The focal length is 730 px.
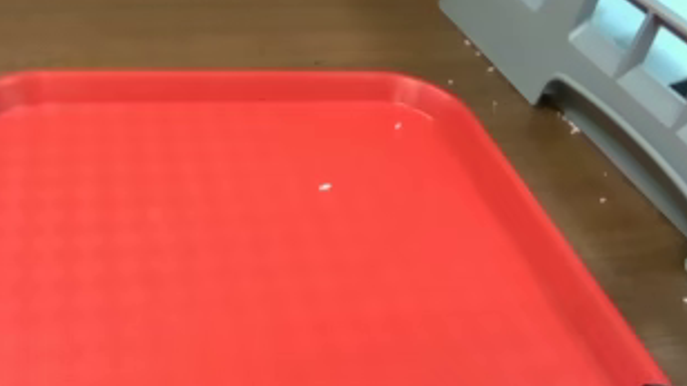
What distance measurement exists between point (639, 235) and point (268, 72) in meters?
0.233

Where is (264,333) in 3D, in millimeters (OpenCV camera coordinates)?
(-34, 59, 307)

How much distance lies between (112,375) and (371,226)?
0.151m

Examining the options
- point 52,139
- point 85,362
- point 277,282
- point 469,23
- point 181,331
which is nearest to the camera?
point 85,362

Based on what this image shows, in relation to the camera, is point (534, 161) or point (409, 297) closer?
point (409, 297)

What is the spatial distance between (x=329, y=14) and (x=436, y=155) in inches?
7.27

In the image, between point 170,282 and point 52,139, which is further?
point 52,139

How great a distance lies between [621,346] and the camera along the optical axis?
32.7 cm

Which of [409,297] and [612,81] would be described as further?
[612,81]

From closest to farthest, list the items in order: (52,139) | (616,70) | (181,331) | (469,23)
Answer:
(181,331) → (52,139) → (616,70) → (469,23)

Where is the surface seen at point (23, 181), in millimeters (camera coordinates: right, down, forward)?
(-160, -5, 348)

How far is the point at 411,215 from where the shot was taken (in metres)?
0.387

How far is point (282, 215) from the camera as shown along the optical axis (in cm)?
36.6

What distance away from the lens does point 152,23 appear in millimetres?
502

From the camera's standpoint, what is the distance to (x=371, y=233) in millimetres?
369

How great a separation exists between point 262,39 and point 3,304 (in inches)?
11.23

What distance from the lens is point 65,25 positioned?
0.478 metres

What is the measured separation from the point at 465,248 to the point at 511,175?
0.186 ft

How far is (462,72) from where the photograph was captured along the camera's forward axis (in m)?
0.528

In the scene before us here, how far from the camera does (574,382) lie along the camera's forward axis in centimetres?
32.1

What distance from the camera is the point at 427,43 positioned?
55.3cm

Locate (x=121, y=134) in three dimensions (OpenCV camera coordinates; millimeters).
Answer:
(-123, -32, 391)

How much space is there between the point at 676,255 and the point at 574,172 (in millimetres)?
75
